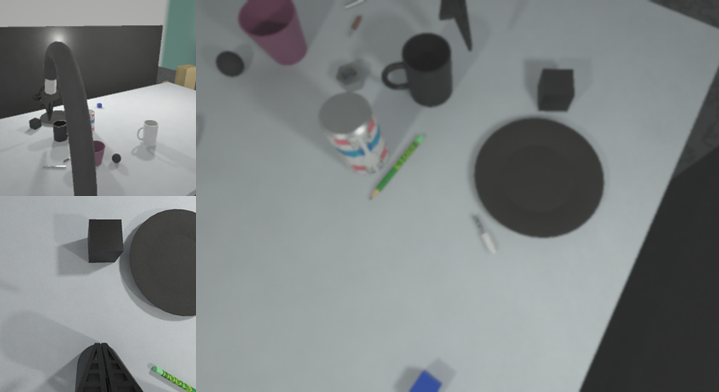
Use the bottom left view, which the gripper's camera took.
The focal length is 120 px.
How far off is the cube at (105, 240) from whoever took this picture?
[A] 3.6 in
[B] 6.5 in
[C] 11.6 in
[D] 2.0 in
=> B
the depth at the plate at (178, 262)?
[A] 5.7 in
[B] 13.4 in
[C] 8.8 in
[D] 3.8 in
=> C
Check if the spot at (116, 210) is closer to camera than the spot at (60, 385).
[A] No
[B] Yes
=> A
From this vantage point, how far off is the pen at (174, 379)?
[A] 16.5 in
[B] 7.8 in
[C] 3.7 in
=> B
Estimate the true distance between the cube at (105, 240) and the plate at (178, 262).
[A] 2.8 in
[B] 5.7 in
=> B
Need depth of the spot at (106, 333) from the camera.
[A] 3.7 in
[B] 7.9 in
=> B
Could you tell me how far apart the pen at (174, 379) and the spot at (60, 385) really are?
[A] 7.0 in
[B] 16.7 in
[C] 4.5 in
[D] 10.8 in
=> A
